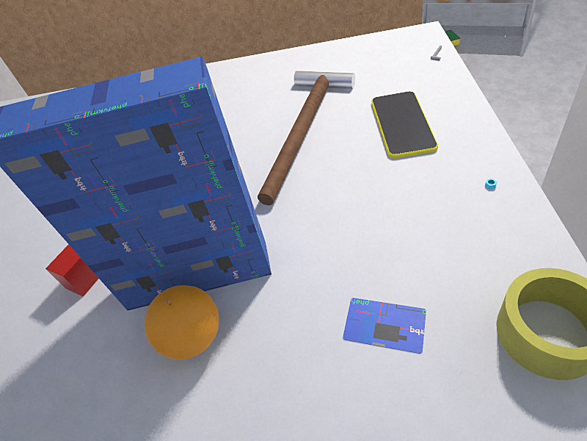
How far from the hammer located at (301, 126) is the phone located at (403, 125)? 16.2 centimetres.
How far from the point at (378, 393) is the card located at (385, 325)? 7.6 centimetres.
How far from the point at (547, 178) is the point at (387, 150)? 84.4 centimetres.
How far from the point at (100, 18) is the point at (560, 298)? 106.5 centimetres.
How far from the point at (62, 225) is the point at (70, 150)? 9.6 centimetres.
What depth does the camera see the phone located at (403, 125) at? 70.2 centimetres.
What distance is the card located at (385, 325) from the camera at? 49.5 centimetres.
Looking from the camera, how much further away is the point at (547, 178) than the point at (560, 298)? 80.8 centimetres.
